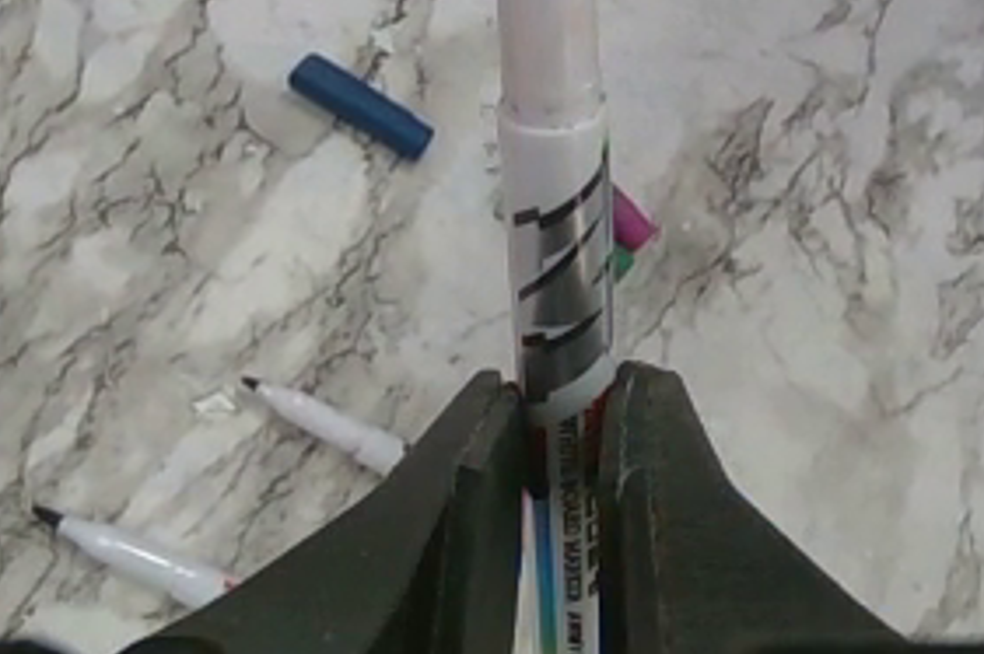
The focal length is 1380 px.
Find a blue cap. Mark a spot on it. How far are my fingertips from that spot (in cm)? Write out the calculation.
Where the fingertips would meet: at (566, 402), depth ≈ 14.9 cm
Blue cap: at (320, 82), depth ≈ 37.7 cm
Forward = object depth − fingertip depth = 37.7 − 14.9 = 22.8 cm
Right of the fingertips ≈ -7.8 cm
Down from the fingertips ≈ -5.9 cm
Straight-line distance = √(forward² + right² + down²) = √(22.8² + (-7.8)² + (-5.9)²) = 24.8 cm
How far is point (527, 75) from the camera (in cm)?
12.0
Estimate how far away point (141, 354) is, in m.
0.34
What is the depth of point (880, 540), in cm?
40.5
